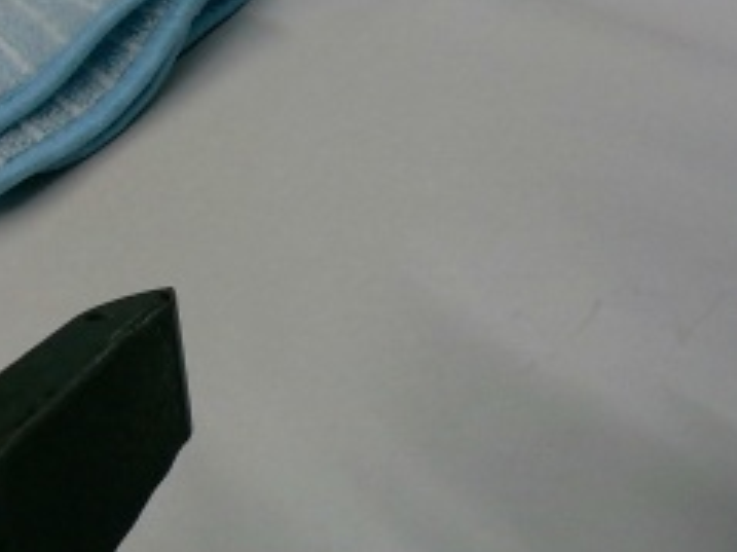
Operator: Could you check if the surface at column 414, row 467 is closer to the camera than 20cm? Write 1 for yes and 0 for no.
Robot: 1
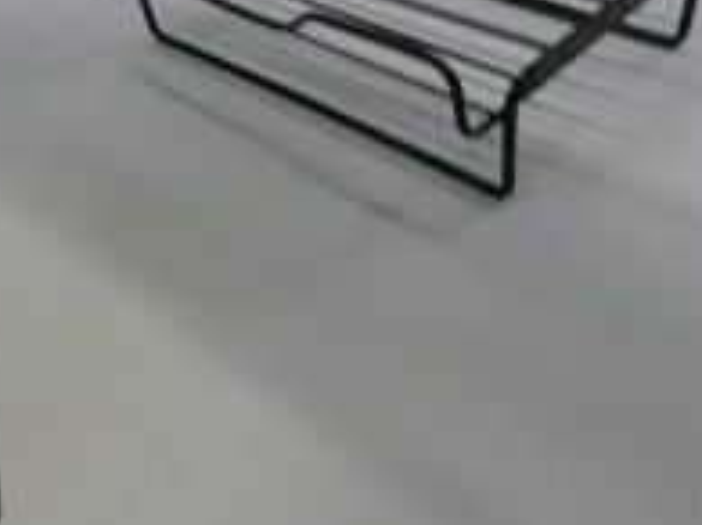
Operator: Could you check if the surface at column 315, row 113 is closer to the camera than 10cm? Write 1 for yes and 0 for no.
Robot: 0
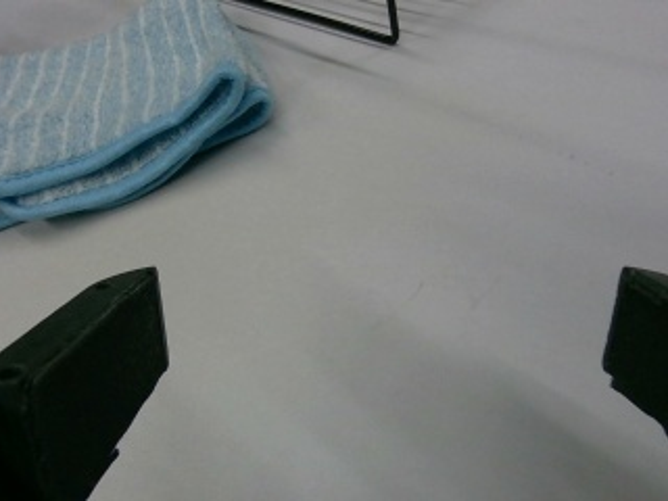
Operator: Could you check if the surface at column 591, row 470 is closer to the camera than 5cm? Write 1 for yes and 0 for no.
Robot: 0
